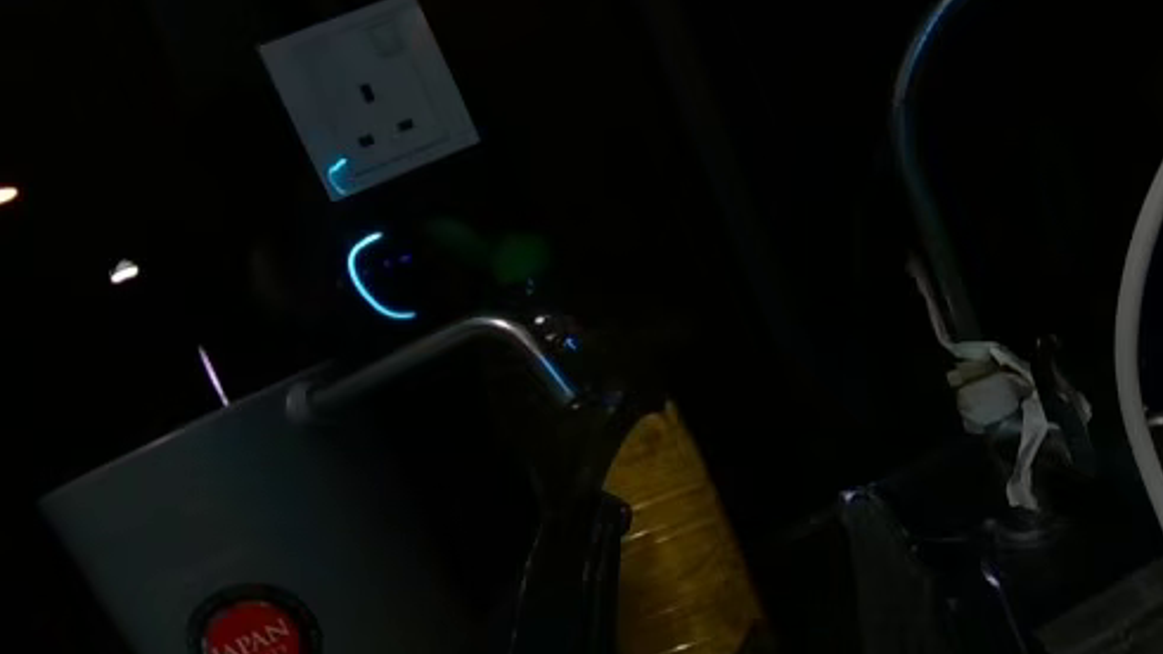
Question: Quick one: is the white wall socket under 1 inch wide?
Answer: no

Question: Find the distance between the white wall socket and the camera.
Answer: 18.3 inches

